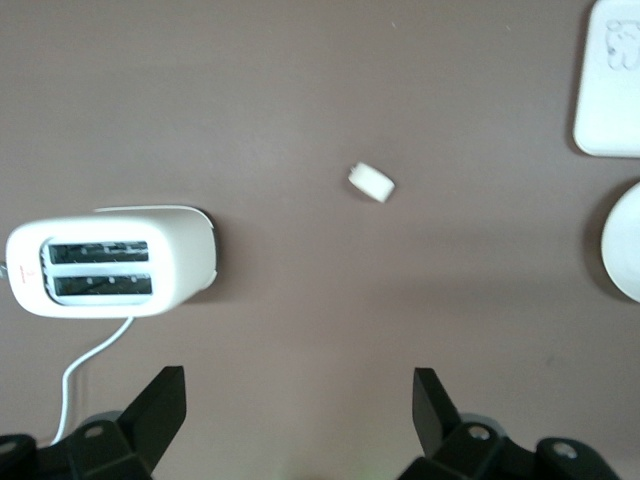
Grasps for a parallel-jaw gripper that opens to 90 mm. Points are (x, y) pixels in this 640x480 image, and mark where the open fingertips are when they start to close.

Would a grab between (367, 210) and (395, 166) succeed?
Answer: Yes

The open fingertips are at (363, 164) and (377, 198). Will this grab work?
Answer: No

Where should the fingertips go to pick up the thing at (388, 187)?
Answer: [[360, 197], [380, 166]]

